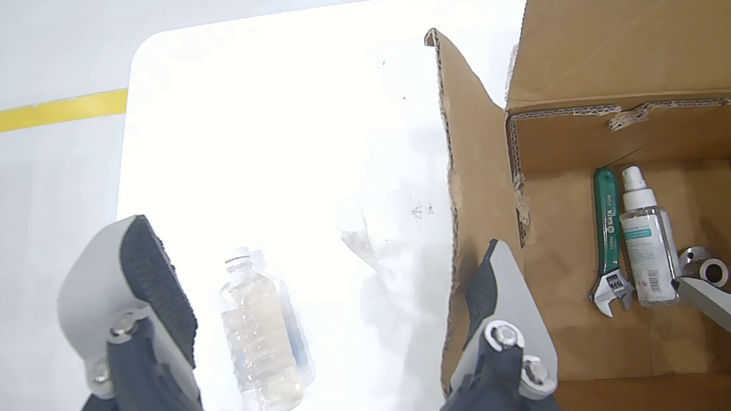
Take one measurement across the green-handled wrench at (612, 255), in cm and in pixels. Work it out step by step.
Actual size ≈ 15.0 cm
Opposite edges: (611, 317), (615, 174)
Size in the image = √((615 - 611)² + (317 - 174)²) = 143 px
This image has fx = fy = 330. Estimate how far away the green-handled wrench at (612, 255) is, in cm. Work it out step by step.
Depth = focal length × actual size / size in the image = 330 × 15.0 / 143 = 34.6 cm
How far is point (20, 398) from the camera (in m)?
1.158
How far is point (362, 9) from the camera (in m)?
0.424
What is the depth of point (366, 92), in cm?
40.8
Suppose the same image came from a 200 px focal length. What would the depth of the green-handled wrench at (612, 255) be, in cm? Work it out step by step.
Depth = focal length × actual size / size in the image = 200 × 15.0 / 143 = 21.0 cm
